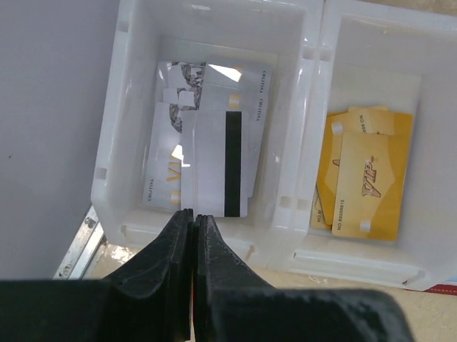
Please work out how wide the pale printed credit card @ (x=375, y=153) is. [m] The pale printed credit card @ (x=375, y=153): about 0.053 metres.
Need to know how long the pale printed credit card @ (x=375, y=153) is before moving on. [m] 0.084 metres.
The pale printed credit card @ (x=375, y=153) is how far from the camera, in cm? Estimated at 25.6 centimetres.
